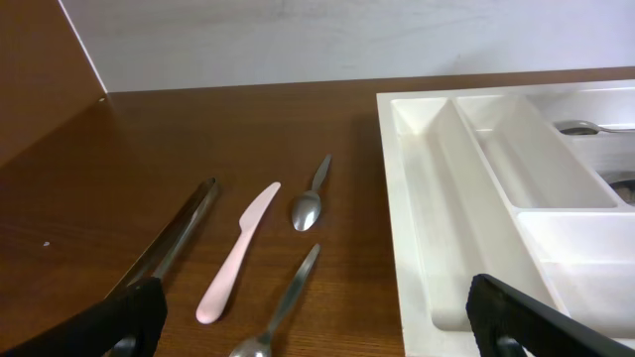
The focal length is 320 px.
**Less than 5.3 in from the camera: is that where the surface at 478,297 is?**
Yes.

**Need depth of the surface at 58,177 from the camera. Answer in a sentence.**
Along the camera's viewing axis, the surface at 58,177 is 17.2 in out.

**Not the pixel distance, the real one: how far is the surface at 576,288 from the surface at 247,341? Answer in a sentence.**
A string stretched from the surface at 576,288 to the surface at 247,341 would measure 9.9 in.

